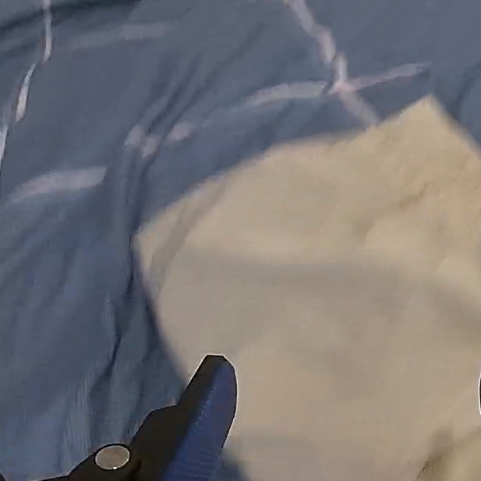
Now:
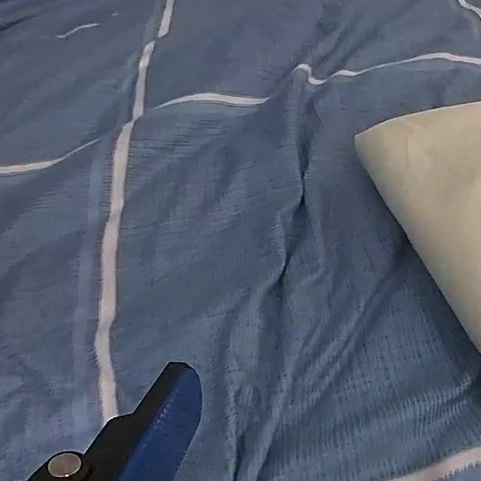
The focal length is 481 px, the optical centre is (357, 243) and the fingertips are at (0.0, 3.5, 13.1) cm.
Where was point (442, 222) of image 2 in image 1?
[260, 280]
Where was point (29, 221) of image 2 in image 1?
out of view
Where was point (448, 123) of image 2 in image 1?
[253, 181]
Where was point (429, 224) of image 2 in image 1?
[248, 284]
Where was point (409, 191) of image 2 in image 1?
[225, 253]
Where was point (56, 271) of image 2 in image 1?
out of view
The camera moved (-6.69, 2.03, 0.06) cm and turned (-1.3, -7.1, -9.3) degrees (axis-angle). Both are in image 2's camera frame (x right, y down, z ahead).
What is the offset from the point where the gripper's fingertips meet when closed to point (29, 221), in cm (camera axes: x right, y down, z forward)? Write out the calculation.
Match in image 1: out of view, so can't triangulate
Depth ≈ 23.9 cm
Right of the camera ≈ -19.6 cm
Down from the camera ≈ -1.3 cm
From the fingertips = (right, down, depth) - fingertips = (-19.6, -1.3, 23.9) - (0.0, 3.5, 13.1) = (-19.6, -4.8, 10.8) cm
If I closed now, would that point be between the fingertips? no
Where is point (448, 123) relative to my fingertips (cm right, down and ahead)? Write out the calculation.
Match in image 1: (253, 181)
Lens distortion: small
Corrected for the turn = (253, 181) rotated by (1.3, 7.1, 9.3) degrees = (326, 160)
Parallax in x = 326 - 448 = -122 px
Pixels from centre = 326 - 357 = -31 px
Depth = (focal length * move right - pixels from centre * move ahead) / parallax = (481 * (-6.69) - (-31) * 0.06) / (-122) = (-3217.89 - (-1.86)) / (-122) = -3216.03 / (-122) = 26.4 cm
Right of the camera ≈ 5.2 cm
Down from the camera ≈ -6.8 cm
From the fingertips = (right, down, depth) - fingertips = (5.2, -6.8, 26.4) - (0.0, 3.5, 13.1) = (5.2, -10.3, 13.3) cm
If I closed now, would that point be between the fingertips? no
